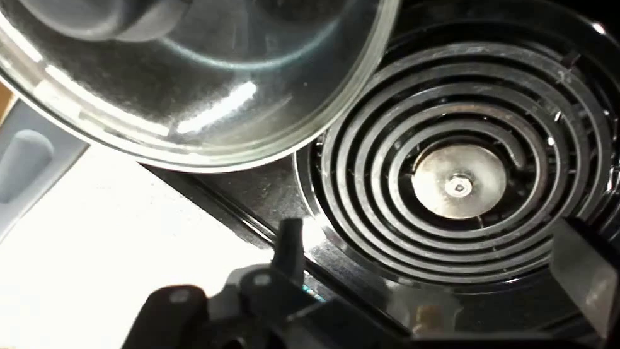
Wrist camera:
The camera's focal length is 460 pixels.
Looking at the spot at pixel column 6, row 151 and the spot at pixel column 436, row 31, what sits nearer the lens is the spot at pixel column 436, row 31.
The distance of the spot at pixel column 436, row 31 from the spot at pixel column 283, row 331 is about 212 mm.
The distance between the lens and the spot at pixel column 283, row 331 is 97 mm.
The z-distance from the camera to the spot at pixel column 404, row 154 is 302 mm.
